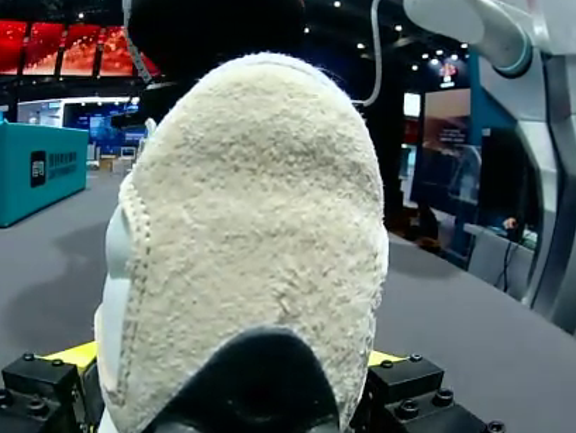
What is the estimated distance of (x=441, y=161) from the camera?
3.70 m

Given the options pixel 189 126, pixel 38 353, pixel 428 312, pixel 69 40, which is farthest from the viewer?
pixel 69 40

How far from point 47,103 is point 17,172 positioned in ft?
21.26

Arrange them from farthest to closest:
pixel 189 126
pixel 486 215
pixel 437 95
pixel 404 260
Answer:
pixel 437 95, pixel 486 215, pixel 404 260, pixel 189 126

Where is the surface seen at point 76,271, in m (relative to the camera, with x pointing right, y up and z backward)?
(-0.174, -0.044, -0.200)

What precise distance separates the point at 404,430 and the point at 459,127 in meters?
4.10

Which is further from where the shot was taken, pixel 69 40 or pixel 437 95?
pixel 69 40

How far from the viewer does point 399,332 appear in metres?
0.19

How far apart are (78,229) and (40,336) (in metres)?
0.23

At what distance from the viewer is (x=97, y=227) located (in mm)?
321

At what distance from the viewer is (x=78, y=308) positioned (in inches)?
6.01

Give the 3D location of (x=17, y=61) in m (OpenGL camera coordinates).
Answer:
(-5.306, 3.454, -3.584)

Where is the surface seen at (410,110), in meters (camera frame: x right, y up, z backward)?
(2.048, 1.717, -4.380)

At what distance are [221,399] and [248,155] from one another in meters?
0.05

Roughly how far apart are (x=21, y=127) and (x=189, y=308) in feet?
1.38

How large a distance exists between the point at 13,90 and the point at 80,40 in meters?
1.79

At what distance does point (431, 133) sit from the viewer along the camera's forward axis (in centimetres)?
387.5

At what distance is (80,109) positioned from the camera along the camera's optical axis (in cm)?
467.9

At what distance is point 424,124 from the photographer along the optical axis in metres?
4.05

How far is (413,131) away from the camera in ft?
14.27

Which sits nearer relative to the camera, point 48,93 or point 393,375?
point 393,375

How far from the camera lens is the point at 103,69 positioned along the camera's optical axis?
4.65 meters

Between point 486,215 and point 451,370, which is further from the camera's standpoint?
point 486,215
